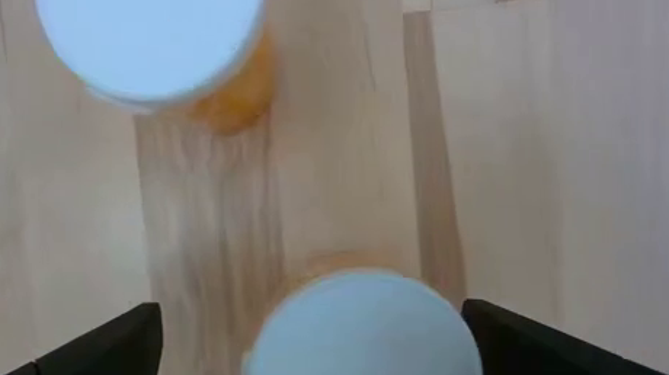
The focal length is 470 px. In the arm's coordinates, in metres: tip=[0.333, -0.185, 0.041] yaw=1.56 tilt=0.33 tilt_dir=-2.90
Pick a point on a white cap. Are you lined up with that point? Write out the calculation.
White cap: pixel (151, 34)
Going straight down, the gripper lands at: (311, 324)
Error right in the picture ≈ -0.031 m
Error up in the picture ≈ 0.060 m
Picture right, in the arm's axes = (cos(yaw), sin(yaw)) = (cos(1.56), sin(1.56)) = (0.011, 1.000)
Picture up, in the arm's axes = (-sin(yaw), cos(yaw)) = (-1.000, 0.011)
Move = error right · picture right + error up · picture up = -0.031 · (0.011, 1.000) + 0.060 · (-1.000, 0.011) = (-0.060, -0.030) m
Goal = tip + move = (0.333, -0.185) + (-0.060, -0.030) = (0.273, -0.215) m
Distance to move = √((-0.060)² + (-0.030)²) = 0.067 m
Lined up (within 0.02 m)? 0.067 ≥ 0.02, so no
